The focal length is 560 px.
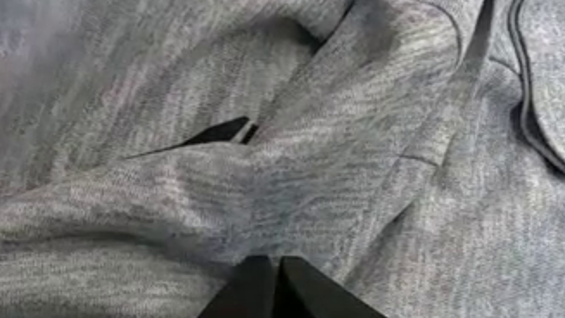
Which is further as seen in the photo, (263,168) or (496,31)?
(496,31)

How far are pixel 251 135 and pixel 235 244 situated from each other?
22mm

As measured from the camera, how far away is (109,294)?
0.313ft

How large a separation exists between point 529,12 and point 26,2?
11.7 cm

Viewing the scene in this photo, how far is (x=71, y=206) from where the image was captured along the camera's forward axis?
95mm

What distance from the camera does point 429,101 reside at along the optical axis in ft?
0.392

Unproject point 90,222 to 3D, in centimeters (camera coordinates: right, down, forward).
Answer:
(-3.4, 1.1, 9.6)

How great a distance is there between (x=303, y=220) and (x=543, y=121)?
67 mm

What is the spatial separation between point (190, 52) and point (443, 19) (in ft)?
0.173

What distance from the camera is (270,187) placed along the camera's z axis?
0.337ft

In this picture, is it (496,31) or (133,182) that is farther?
(496,31)

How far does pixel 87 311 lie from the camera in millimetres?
94

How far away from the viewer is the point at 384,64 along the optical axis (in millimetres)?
115

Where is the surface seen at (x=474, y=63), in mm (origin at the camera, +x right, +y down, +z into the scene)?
(43, -21, 132)

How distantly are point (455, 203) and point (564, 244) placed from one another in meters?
0.026

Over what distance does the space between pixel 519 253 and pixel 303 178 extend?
5.3 centimetres

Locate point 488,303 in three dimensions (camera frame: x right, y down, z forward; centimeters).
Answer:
(4.2, 3.0, 11.9)

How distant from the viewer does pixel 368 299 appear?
111 mm

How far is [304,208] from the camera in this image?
0.107m

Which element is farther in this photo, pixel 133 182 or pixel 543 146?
pixel 543 146

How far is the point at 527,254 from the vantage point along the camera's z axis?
12.5cm
